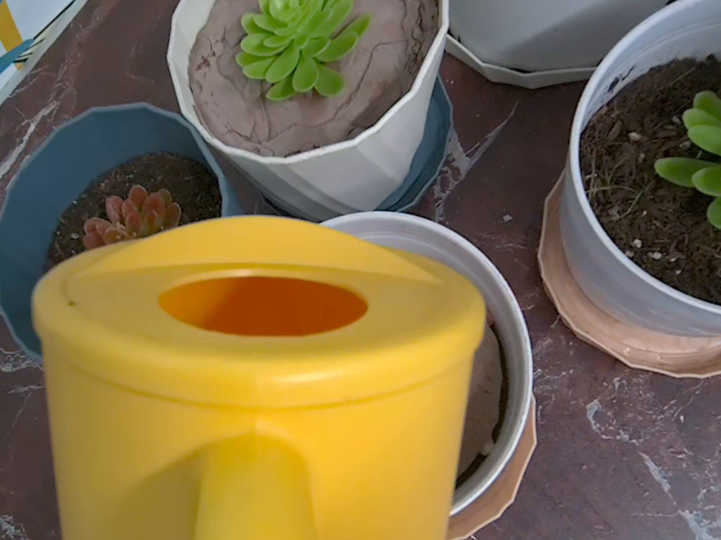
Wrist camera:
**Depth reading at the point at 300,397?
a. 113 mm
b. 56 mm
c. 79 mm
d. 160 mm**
c

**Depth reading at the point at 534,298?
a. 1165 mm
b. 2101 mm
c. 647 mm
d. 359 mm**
d

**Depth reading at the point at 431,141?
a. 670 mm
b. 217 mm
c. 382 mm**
c

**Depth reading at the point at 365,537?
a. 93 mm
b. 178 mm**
a

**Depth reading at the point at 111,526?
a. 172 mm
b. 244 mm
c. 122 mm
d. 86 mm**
d

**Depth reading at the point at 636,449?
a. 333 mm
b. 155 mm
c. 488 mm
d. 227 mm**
a

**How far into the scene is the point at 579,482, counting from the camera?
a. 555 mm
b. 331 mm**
b

